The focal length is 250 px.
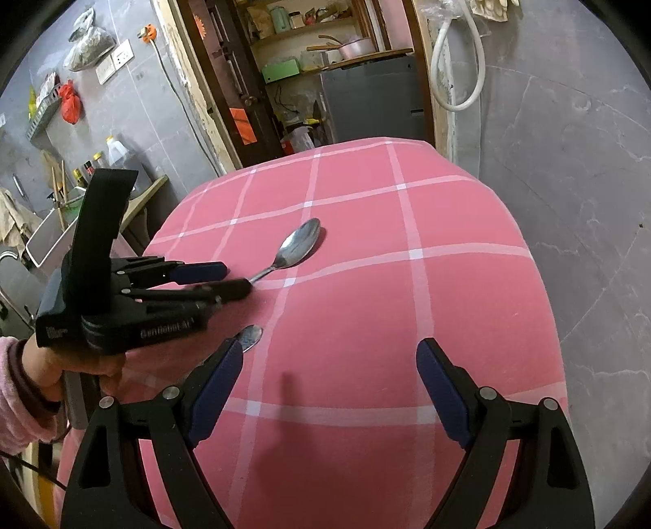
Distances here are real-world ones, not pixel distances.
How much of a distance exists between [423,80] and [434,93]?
19.2 cm

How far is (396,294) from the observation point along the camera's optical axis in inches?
6.08

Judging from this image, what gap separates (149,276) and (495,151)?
84.7 centimetres

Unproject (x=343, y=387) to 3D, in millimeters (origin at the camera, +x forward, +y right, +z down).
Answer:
(128, 9, 62)

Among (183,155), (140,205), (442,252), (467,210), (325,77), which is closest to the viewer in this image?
(442,252)

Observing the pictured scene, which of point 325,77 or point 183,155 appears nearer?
point 183,155

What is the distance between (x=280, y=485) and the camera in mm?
97

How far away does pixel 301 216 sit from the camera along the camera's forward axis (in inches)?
10.08

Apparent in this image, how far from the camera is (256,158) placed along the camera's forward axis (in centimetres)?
136.3

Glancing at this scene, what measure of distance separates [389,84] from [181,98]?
2.632ft

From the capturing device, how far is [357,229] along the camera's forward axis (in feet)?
0.70

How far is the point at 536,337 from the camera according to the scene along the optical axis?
106 mm

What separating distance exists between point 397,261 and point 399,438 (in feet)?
0.38

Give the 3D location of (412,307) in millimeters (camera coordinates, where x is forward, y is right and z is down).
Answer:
(145, 52, 20)

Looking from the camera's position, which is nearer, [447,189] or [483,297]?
[483,297]

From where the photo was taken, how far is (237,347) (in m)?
0.10

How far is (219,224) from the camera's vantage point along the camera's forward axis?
0.980 ft

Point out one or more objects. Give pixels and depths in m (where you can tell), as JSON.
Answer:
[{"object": "dark cabinet", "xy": [366, 102], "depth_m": 0.861}, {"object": "grey floor", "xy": [570, 183]}]
